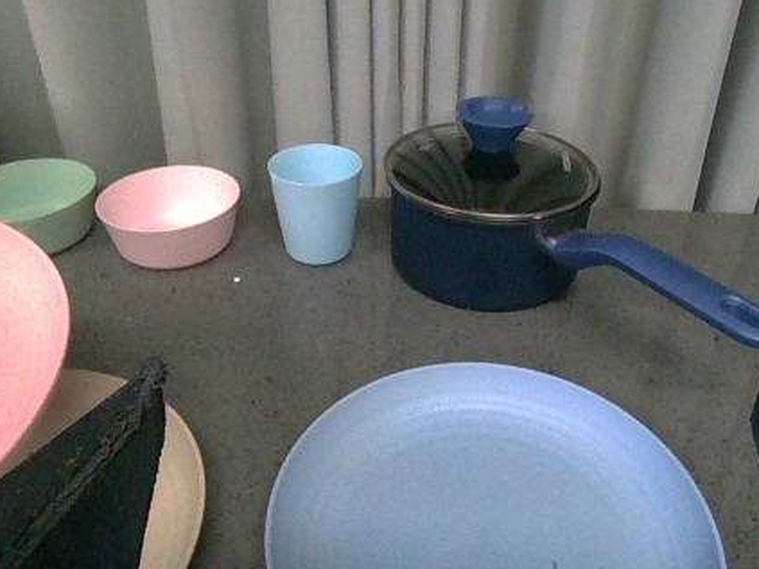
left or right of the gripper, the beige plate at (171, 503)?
Left.

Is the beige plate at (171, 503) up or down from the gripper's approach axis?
Down.

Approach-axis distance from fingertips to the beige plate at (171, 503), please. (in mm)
176 mm.

